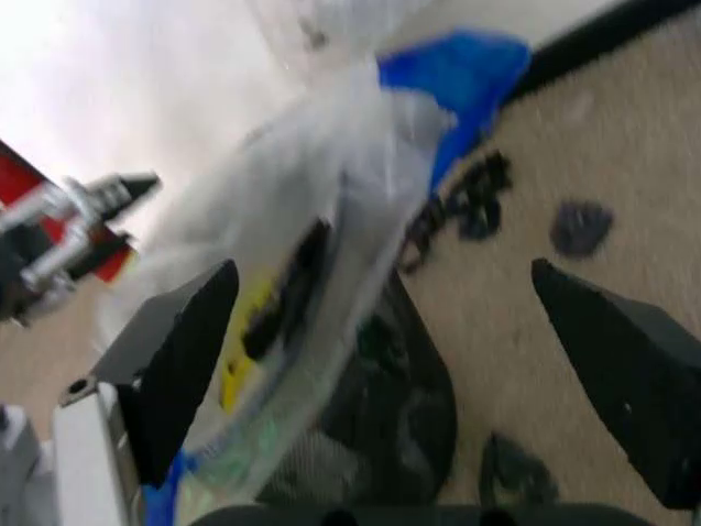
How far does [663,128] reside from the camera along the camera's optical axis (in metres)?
0.405

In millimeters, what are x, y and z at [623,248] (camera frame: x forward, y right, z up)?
(374, 287, 12)

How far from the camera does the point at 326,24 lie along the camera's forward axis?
393 mm

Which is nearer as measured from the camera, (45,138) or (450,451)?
(450,451)

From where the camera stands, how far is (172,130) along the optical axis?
2.125 feet

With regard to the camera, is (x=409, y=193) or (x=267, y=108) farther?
(x=267, y=108)

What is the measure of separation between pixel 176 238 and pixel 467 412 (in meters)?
0.331

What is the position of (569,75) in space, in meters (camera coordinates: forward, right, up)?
(0.503, 0.310, 0.199)

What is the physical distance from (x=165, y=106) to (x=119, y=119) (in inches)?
4.11

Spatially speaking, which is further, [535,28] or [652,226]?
[535,28]

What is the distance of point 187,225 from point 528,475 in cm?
33.1

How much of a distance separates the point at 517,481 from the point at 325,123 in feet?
0.975

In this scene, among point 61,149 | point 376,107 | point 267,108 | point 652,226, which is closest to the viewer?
point 376,107

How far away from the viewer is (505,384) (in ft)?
1.251

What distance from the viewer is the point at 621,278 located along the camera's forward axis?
362 mm

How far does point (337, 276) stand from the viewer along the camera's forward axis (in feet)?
0.686

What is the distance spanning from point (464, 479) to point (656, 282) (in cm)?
23.5

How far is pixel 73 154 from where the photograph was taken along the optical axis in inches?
27.76

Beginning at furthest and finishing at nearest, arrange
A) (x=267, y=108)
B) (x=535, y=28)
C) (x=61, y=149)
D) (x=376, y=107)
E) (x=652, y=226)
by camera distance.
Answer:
1. (x=61, y=149)
2. (x=267, y=108)
3. (x=535, y=28)
4. (x=652, y=226)
5. (x=376, y=107)

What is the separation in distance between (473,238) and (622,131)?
0.194m

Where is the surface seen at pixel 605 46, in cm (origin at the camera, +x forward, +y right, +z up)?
(47.7, 34.2, 21.7)

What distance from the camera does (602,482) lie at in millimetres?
300

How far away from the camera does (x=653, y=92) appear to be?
0.429 metres
